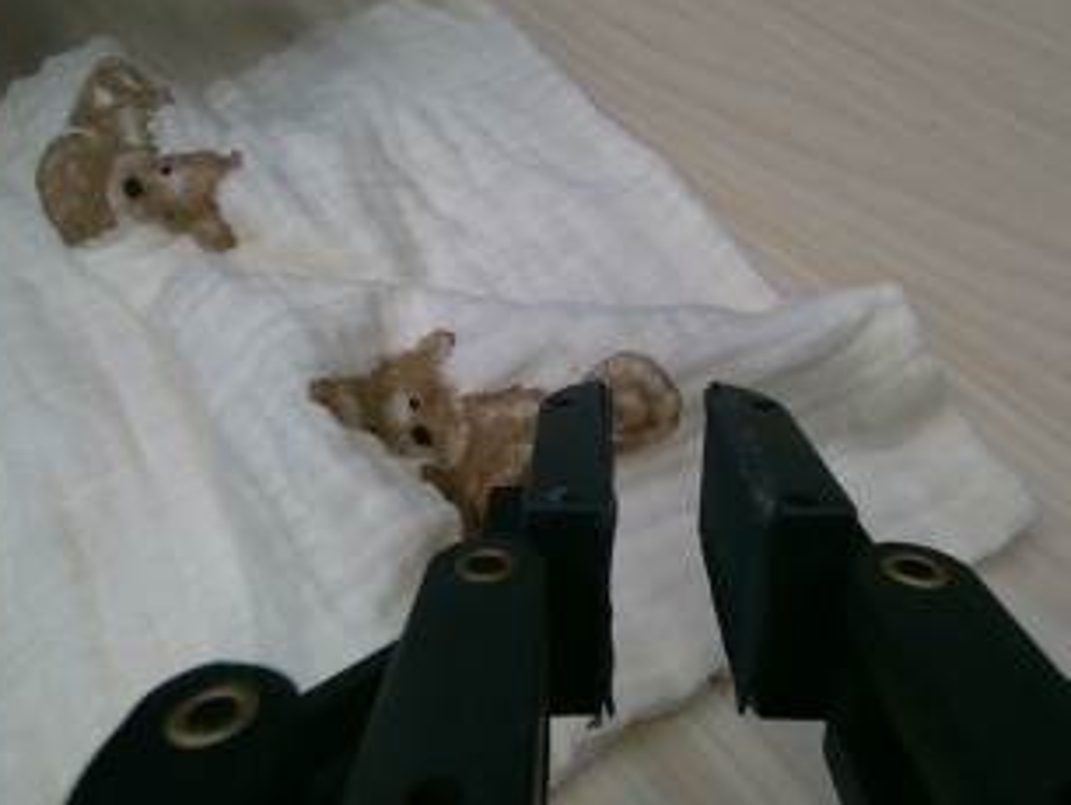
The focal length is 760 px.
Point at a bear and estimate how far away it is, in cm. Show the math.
Pixel: (110, 183)
Opposite edges: (44, 152), (240, 157)
Span in the image = sqrt((240 - 44)**2 + (157 - 152)**2) = 196 px
Physical span ~ 5.2 cm
Depth = focal length * physical span / span in the image = 760 * 5.2 / 196 = 20.2 cm
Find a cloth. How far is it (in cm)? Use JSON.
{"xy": [124, 519], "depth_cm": 16.6}
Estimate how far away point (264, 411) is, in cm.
15.9
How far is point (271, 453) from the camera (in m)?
0.155
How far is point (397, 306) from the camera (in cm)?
16.9
